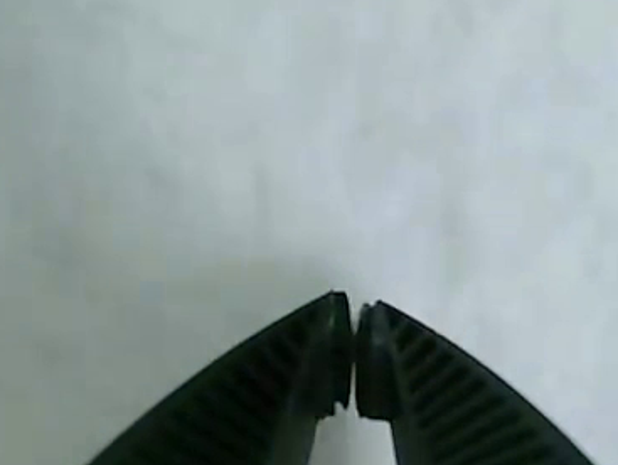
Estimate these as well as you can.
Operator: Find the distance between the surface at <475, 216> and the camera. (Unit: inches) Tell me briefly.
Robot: The distance between the lens and the surface at <475, 216> is 5.4 inches.
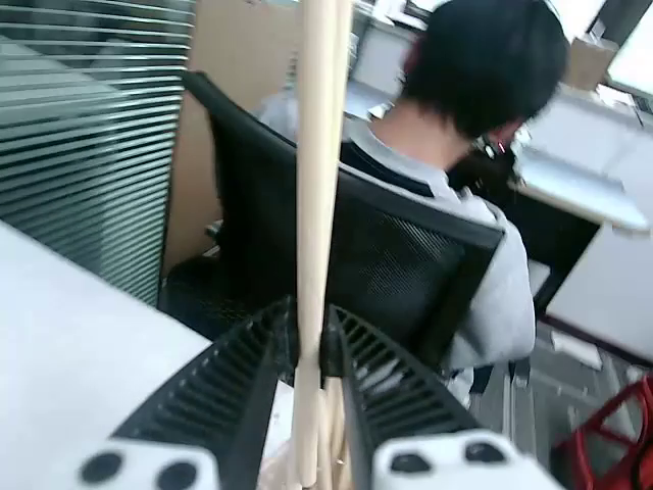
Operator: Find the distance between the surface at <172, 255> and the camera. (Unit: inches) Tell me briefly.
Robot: The distance between the lens and the surface at <172, 255> is 42.2 inches.
